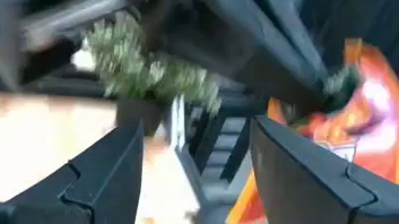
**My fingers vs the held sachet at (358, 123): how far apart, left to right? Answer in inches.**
Roughly 2.2 inches to the right for the held sachet at (358, 123).

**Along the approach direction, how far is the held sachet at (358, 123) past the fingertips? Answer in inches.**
0.6 inches more.

